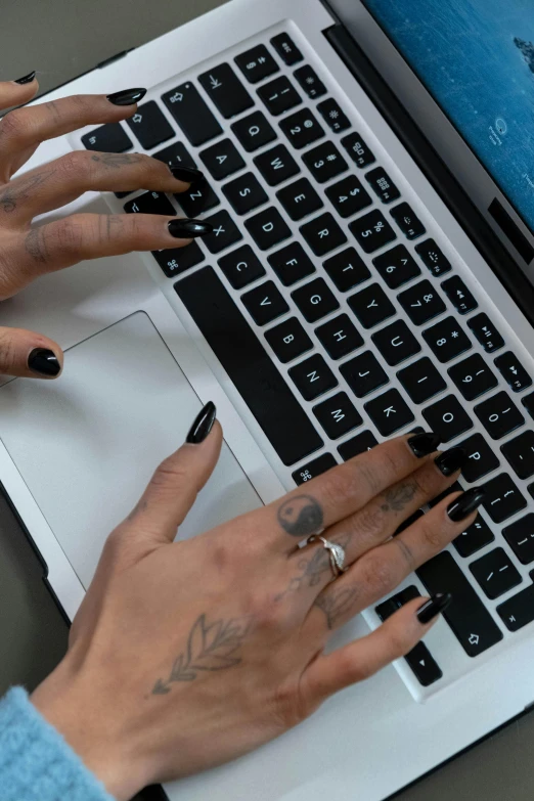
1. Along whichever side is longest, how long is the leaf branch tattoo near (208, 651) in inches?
1.9 inches end to end.
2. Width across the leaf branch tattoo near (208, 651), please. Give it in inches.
Best guess: 0.8 inches.
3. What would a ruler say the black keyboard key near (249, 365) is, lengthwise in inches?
My estimate is 3.6 inches.
